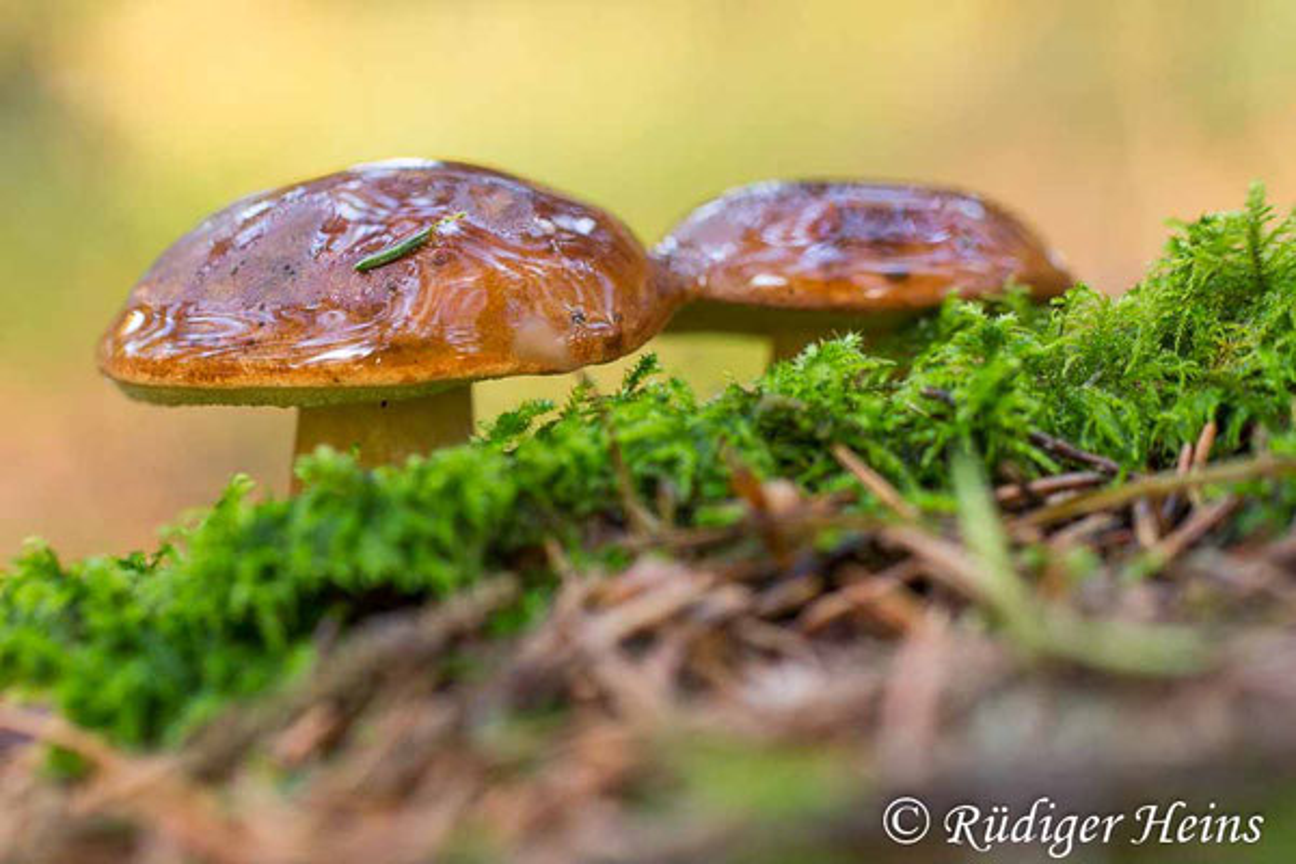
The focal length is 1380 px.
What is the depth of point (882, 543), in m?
0.142
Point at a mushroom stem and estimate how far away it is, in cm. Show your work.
Position in the image: (387, 426)
Edge pixels: (297, 437), (471, 415)
Size in pixels = sqrt((471 - 297)^2 + (437 - 415)^2) = 175 px
Real size ≈ 2.8 cm
Depth = focal length * real size / size in pixels = 1380 * 2.8 / 175 = 22.1 cm
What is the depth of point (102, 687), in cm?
13.4
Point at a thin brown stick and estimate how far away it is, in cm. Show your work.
Position in the image: (1048, 487)
Edge pixels: (994, 497), (1107, 476)
Size in pixels = sqrt((1107 - 994)^2 + (497 - 476)^2) = 115 px
Real size ≈ 1.3 cm
Depth = focal length * real size / size in pixels = 1380 * 1.3 / 115 = 15.6 cm
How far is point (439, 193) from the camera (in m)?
0.205
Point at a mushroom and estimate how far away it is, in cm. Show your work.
Position in the image: (381, 303)
Edge pixels: (104, 338), (653, 273)
Size in pixels = sqrt((653 - 104)^2 + (338 - 273)^2) = 553 px
Real size ≈ 7.9 cm
Depth = focal length * real size / size in pixels = 1380 * 7.9 / 553 = 19.7 cm
